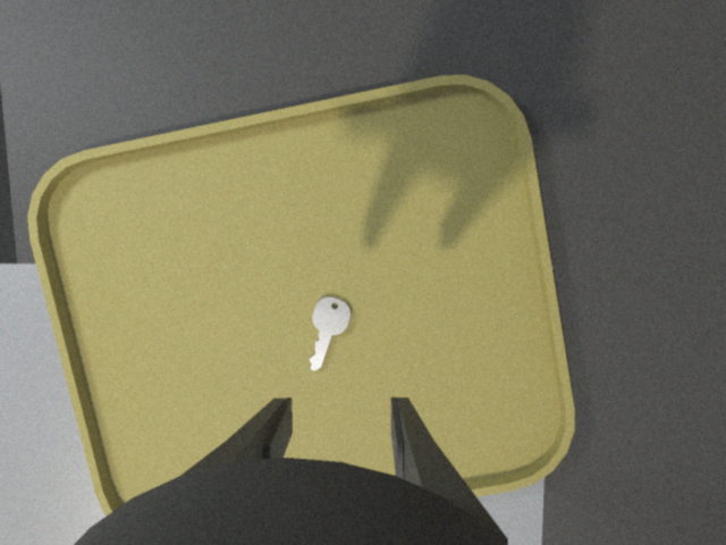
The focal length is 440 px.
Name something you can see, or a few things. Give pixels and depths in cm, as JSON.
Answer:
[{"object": "tray", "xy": [281, 228], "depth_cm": 25.2}, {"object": "key", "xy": [328, 325], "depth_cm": 25.2}]

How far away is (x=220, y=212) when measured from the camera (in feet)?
0.825

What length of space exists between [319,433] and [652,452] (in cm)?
19.9

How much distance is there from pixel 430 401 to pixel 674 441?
14.7 centimetres

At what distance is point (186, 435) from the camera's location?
264mm

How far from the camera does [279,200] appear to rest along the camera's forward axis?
9.85 inches

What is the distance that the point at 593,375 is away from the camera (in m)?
0.258

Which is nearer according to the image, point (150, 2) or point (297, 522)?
point (297, 522)

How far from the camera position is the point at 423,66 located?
0.245 meters

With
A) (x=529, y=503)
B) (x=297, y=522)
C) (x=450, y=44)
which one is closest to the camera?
(x=297, y=522)

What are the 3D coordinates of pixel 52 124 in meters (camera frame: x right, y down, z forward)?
(-0.179, -0.085, 0.253)

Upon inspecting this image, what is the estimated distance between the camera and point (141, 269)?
256 mm

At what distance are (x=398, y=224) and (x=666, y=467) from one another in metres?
0.216

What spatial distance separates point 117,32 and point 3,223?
1276mm

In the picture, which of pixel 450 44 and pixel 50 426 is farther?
pixel 50 426

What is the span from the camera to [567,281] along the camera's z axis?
25.4cm

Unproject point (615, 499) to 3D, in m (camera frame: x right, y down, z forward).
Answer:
(0.152, 0.136, 0.264)

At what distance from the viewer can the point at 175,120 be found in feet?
0.824
